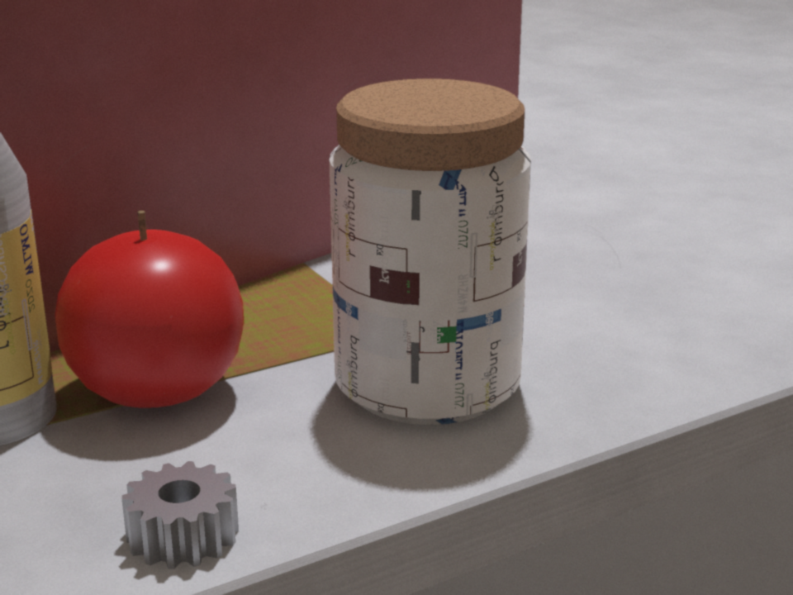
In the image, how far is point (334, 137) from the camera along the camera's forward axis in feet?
1.838

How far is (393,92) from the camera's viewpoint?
1.402 feet

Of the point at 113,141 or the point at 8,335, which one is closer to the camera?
the point at 8,335

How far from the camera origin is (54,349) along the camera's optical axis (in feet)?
1.599

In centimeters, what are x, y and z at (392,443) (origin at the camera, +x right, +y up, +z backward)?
(-0.1, -5.1, -42.5)

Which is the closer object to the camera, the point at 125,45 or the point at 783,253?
the point at 125,45

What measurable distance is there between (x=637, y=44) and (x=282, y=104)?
52.9cm

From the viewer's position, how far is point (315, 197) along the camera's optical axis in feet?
1.848

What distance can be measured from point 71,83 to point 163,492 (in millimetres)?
170

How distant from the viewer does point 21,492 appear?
397 millimetres

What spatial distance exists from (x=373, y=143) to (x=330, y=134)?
6.50 inches

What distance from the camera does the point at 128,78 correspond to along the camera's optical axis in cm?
47.4

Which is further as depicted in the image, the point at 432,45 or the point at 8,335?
the point at 432,45

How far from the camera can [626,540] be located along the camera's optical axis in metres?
1.741

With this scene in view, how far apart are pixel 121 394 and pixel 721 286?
0.895ft

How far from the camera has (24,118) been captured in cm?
44.8

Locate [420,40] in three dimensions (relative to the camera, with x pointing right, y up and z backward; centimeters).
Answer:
(1.2, 12.2, -58.1)

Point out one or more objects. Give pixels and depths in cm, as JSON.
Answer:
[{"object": "gear", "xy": [180, 514], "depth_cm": 35.8}]
